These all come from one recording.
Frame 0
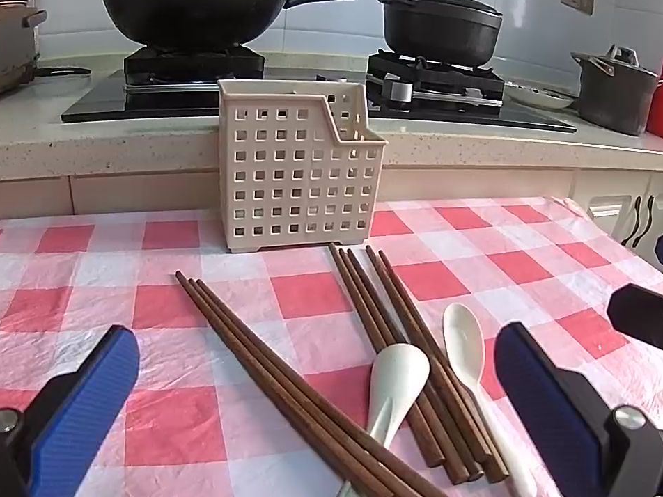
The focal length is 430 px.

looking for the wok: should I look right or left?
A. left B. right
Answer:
A. left
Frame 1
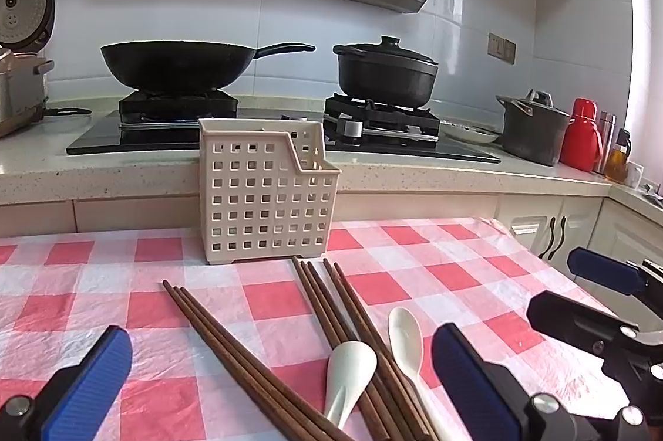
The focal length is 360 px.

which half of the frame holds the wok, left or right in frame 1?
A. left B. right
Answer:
A. left
